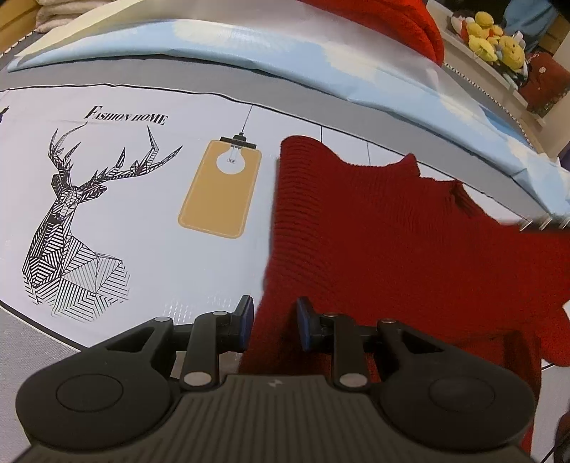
range to point x=318, y=23:
41.3 cm.
range to point x=276, y=179:
28.0 cm.
range to point x=96, y=240:
20.3 cm.
range to point x=233, y=17:
38.4 cm.
